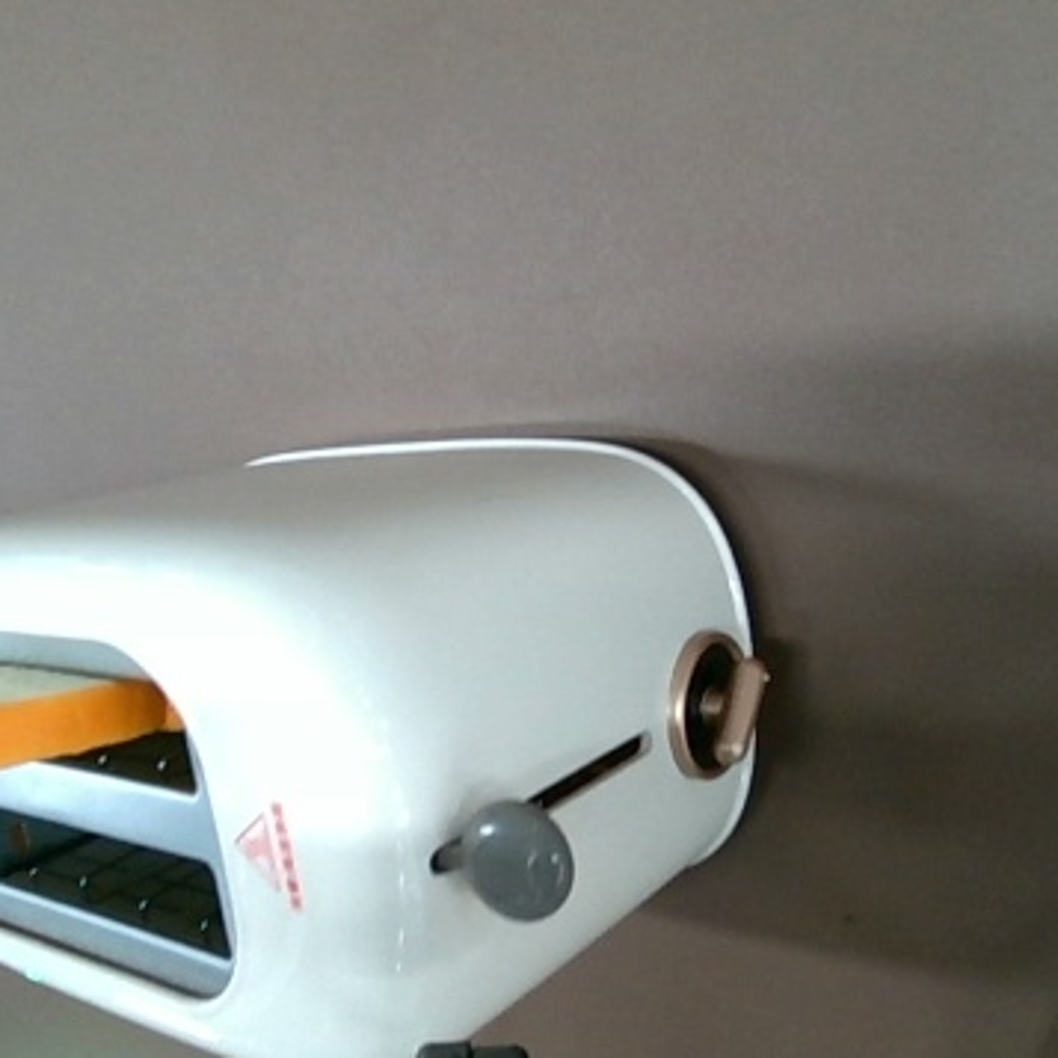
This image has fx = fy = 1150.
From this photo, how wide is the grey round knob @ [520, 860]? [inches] 0.8 inches
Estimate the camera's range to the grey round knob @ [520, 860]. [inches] 8.3 inches
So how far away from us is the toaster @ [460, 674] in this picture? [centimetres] 22.9 centimetres
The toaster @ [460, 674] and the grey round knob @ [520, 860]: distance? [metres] 0.041 metres
